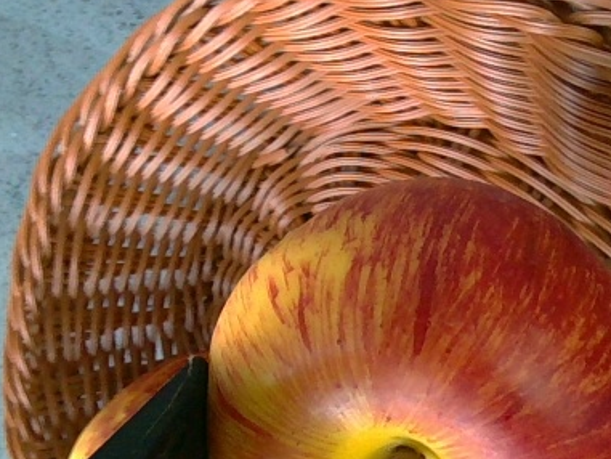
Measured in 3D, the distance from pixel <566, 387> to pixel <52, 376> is 19.4 cm.
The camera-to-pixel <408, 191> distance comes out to 9.2 cm.
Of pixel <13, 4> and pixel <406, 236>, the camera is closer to pixel <406, 236>.
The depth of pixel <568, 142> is 16.4 cm.
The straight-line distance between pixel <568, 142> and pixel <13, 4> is 31.7 cm.
